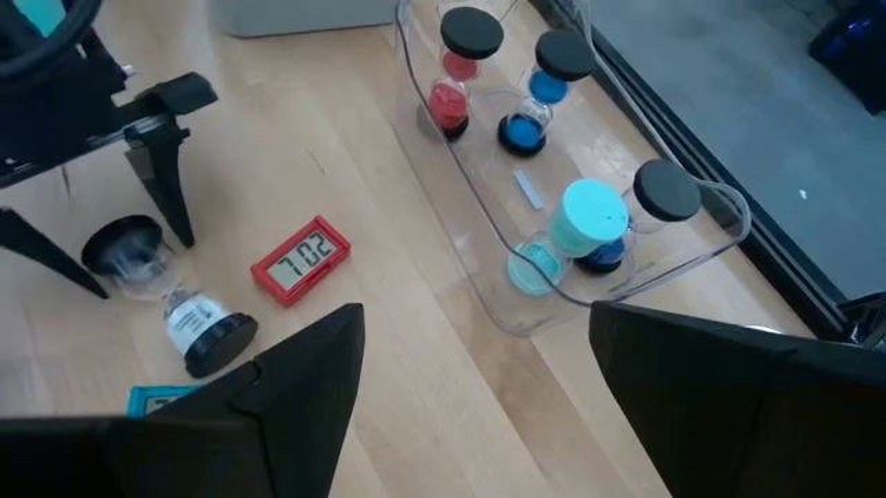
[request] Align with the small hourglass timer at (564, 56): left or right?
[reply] right
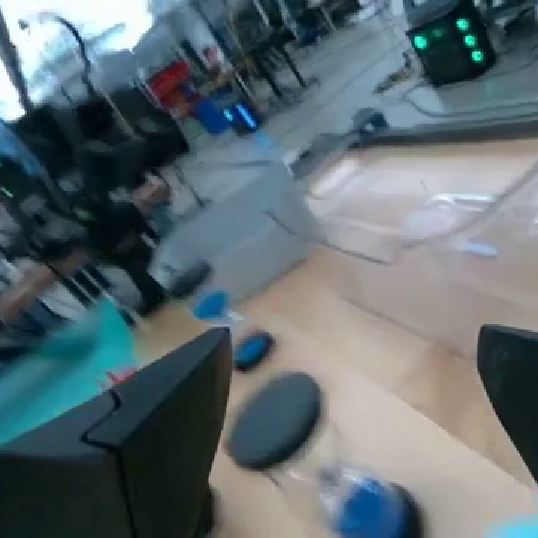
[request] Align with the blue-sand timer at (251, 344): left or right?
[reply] left
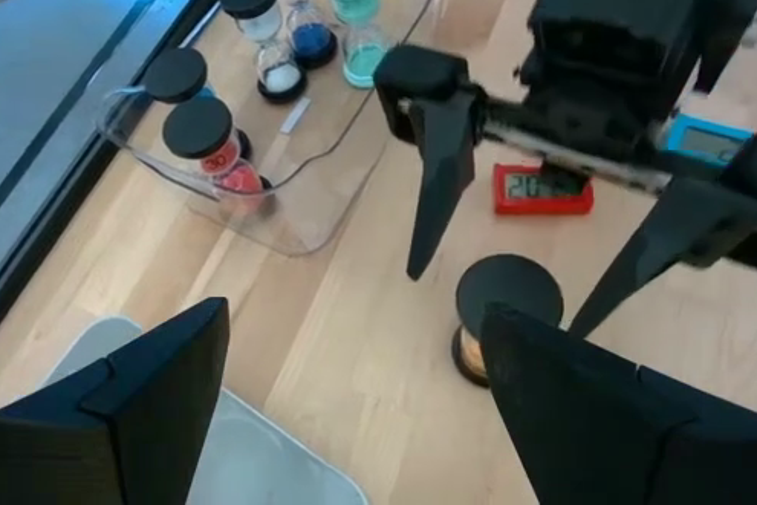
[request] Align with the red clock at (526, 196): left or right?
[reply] right
